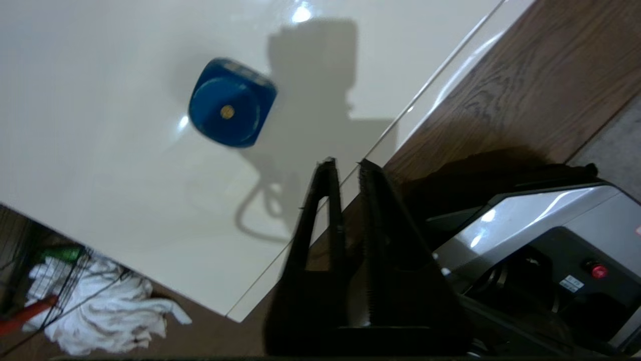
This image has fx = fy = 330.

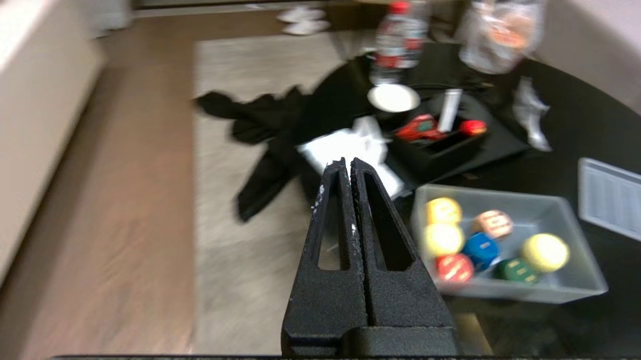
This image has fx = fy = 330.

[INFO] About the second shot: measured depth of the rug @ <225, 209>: 113 cm.
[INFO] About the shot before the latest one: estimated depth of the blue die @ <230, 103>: 22 cm.
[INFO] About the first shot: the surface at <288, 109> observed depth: 28 cm.
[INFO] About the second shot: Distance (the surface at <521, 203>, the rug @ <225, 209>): 88 cm.
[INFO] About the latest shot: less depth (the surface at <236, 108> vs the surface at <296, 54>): The surface at <236, 108>.
